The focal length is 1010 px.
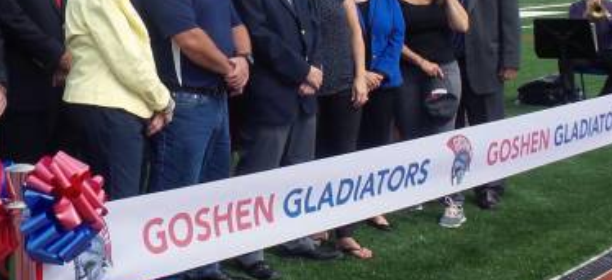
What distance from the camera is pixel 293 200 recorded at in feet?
12.8

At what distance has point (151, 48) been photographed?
4391 mm

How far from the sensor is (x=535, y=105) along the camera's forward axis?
11004 millimetres

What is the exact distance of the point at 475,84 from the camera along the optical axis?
6628 millimetres

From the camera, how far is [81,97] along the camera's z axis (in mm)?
4136

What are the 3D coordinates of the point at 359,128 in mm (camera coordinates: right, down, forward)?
(306, -68, 5893)

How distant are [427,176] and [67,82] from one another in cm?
173

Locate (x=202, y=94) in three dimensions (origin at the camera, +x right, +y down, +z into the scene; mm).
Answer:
(-471, -207, 4543)

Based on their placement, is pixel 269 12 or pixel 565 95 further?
pixel 565 95

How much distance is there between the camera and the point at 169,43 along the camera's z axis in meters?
4.48

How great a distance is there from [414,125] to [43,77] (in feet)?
8.29

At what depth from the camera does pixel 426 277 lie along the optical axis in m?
5.21

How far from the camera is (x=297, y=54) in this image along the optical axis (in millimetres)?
4933

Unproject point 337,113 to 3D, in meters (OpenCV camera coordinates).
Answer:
(0.17, -0.14, 5.53)

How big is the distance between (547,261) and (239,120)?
5.94 feet

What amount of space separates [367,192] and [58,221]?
192 cm

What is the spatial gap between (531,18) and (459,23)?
16.0m

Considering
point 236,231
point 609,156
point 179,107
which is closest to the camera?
point 236,231

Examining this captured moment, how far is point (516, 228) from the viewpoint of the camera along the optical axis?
620 centimetres

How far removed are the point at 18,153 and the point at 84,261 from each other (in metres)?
1.88

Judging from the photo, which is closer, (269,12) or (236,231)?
(236,231)

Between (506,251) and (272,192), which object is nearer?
(272,192)

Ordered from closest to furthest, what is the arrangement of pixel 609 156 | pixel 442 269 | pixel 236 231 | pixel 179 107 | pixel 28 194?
pixel 28 194, pixel 236 231, pixel 179 107, pixel 442 269, pixel 609 156
